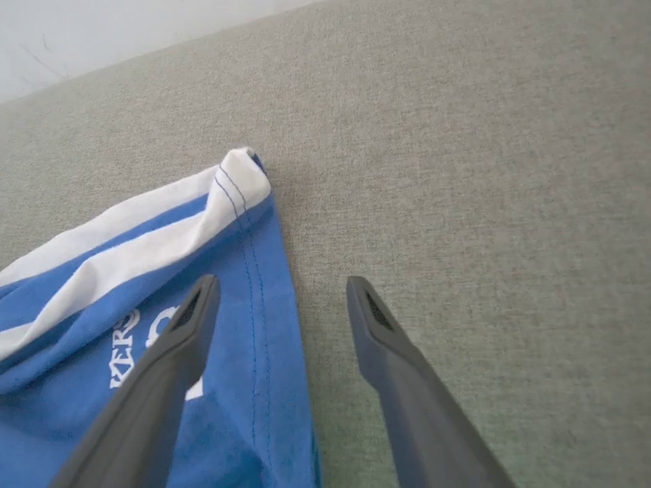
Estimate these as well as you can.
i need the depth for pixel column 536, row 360 Approximately 12.6cm
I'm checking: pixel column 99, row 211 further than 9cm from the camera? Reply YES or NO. YES
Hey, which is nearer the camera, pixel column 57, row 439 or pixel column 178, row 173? Pixel column 57, row 439
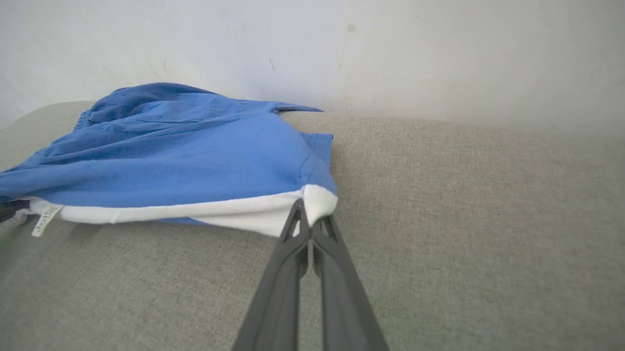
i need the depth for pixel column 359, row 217 Approximately 17.6cm
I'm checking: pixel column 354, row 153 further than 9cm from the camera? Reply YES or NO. YES
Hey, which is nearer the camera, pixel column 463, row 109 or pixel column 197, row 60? Pixel column 463, row 109
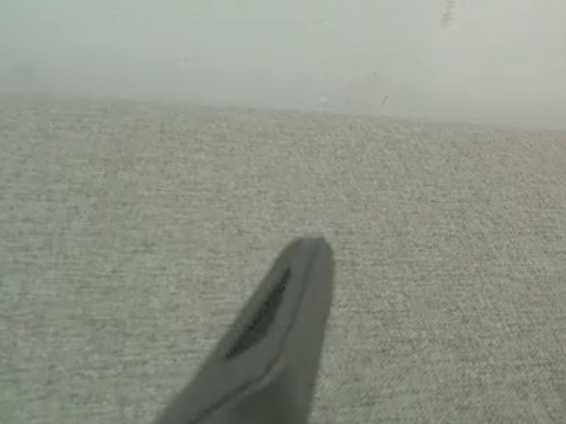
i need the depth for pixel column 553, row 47 Approximately 39.2cm
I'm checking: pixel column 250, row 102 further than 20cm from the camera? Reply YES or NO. YES
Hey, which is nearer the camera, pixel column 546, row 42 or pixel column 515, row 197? Pixel column 515, row 197
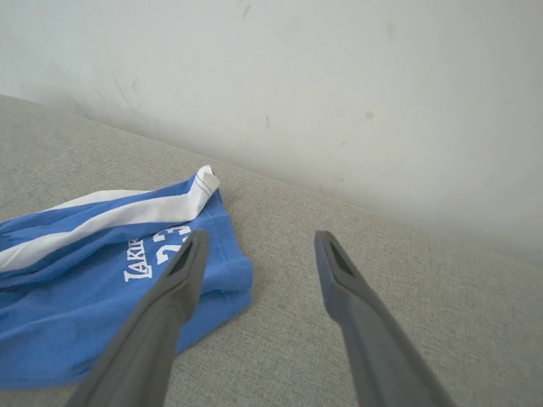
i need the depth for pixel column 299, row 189 Approximately 31.5cm
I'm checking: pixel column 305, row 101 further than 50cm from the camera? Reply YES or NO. NO
